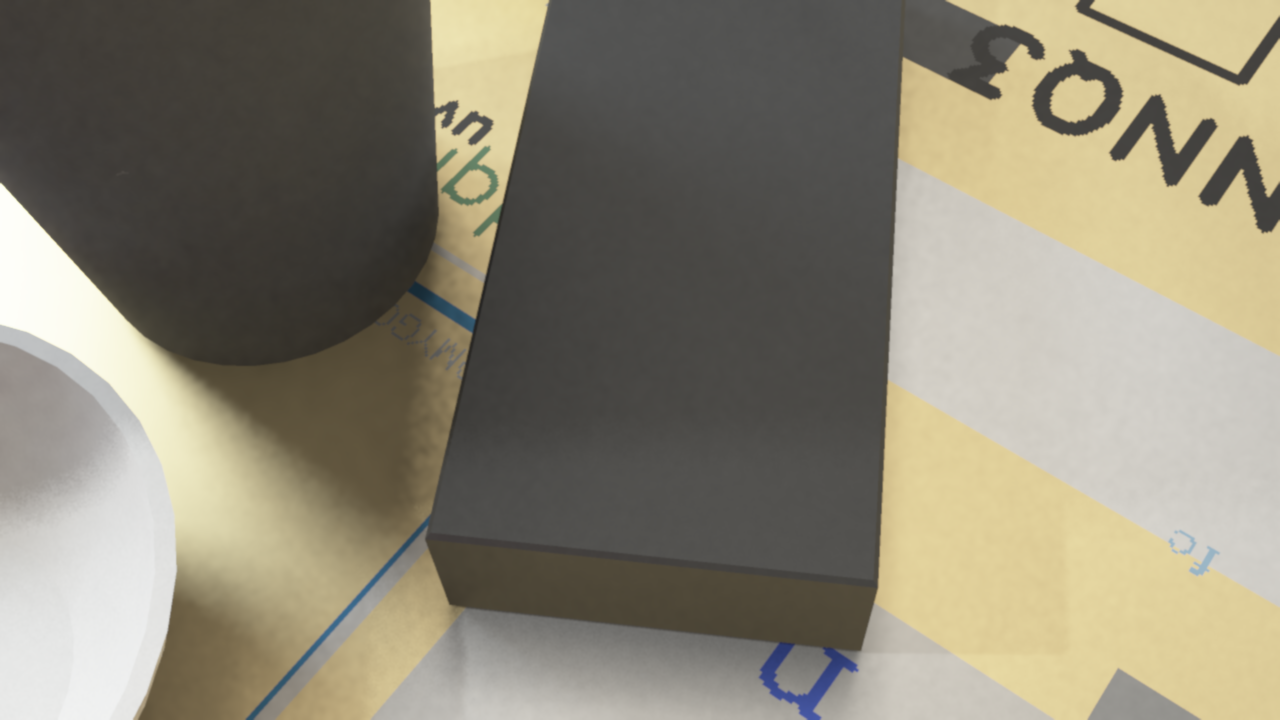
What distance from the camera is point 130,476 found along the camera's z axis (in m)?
0.215

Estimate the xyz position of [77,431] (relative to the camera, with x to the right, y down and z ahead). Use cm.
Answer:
(-8.8, 1.1, 22.4)

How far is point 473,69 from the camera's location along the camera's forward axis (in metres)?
0.293

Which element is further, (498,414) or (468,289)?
(468,289)

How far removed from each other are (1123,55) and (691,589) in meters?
0.152

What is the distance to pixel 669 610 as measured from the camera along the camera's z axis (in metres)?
0.219

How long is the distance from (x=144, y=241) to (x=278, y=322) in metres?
0.033

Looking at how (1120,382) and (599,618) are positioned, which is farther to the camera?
(1120,382)

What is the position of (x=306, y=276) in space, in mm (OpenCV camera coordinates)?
(-54, -14, 234)

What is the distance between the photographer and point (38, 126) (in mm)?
189

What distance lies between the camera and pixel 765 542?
0.206 metres

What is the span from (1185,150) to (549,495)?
0.147m

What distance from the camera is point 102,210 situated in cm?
20.8

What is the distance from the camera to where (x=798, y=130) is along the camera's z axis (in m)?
0.247

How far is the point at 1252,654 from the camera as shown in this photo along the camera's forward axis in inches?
8.73

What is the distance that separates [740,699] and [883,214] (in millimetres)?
82

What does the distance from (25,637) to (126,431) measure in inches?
1.61

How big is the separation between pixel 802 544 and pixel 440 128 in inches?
4.89

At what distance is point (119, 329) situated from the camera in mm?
261

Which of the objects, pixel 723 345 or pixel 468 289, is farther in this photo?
pixel 468 289

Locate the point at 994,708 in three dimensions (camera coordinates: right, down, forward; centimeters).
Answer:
(5.4, 5.3, 21.9)
